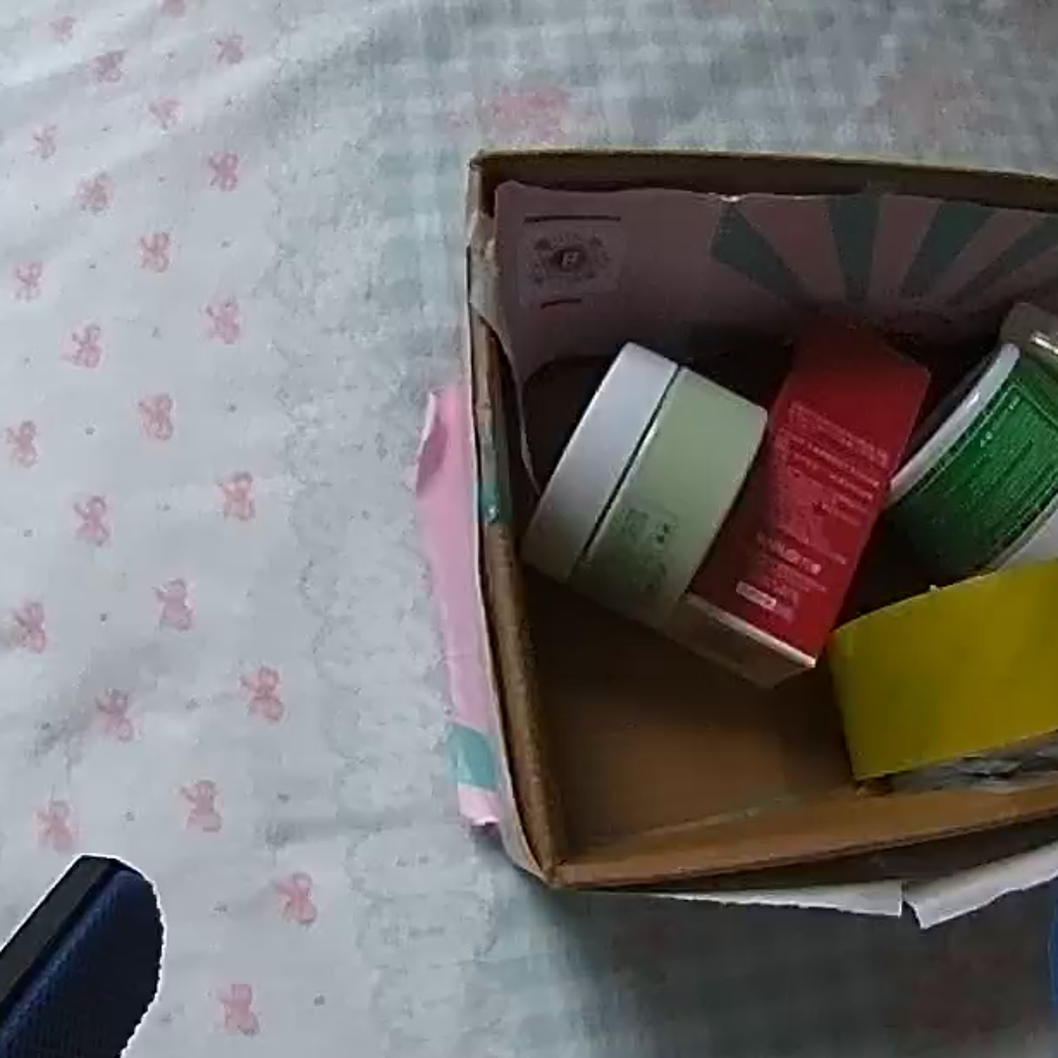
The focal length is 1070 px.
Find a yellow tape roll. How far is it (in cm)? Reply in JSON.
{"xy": [1015, 656], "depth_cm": 24.2}
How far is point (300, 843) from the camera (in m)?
0.290
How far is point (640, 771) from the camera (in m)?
0.301
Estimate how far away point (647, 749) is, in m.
0.304
